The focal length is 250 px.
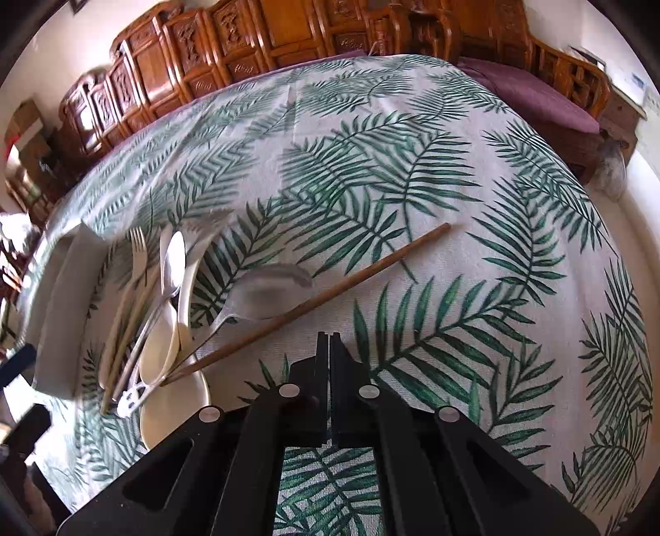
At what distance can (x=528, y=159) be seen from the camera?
171mm

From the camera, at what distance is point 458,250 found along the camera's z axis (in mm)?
142

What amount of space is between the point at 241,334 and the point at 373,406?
99 millimetres

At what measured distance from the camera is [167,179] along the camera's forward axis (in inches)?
10.30

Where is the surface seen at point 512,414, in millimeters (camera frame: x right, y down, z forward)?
(96, 71, 91)

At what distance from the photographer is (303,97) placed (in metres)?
0.296

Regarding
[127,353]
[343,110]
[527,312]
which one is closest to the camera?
[527,312]

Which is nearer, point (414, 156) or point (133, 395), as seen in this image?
point (133, 395)

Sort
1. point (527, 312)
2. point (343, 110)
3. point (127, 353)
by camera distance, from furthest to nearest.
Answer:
point (343, 110)
point (127, 353)
point (527, 312)

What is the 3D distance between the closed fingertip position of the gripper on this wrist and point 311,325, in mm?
17

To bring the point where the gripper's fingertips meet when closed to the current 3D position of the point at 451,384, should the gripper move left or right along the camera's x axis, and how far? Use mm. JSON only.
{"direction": "right", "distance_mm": 60}

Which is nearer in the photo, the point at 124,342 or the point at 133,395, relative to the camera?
the point at 133,395

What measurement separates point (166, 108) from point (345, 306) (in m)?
1.439

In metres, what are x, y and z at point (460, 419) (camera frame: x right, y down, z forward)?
(0.040, 0.043, 0.061)

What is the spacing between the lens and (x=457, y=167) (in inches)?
6.94

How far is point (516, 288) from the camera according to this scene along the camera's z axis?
12.3cm

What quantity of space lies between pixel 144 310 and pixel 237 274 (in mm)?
94

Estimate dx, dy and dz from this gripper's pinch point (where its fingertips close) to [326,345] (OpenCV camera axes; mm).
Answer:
(-2, -8, -22)

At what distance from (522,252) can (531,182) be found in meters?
0.087

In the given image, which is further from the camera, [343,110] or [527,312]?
[343,110]

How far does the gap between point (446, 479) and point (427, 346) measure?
8.0 centimetres

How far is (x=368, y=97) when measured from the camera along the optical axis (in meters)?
0.263

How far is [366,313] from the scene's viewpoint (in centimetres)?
13.6

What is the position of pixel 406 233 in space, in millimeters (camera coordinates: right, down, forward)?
(50, -29, 155)

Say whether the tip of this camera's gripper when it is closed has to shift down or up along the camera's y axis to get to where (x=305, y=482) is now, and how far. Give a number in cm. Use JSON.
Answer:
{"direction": "down", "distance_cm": 6.6}

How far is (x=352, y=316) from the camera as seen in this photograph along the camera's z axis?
0.447 feet

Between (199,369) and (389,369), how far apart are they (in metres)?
0.109
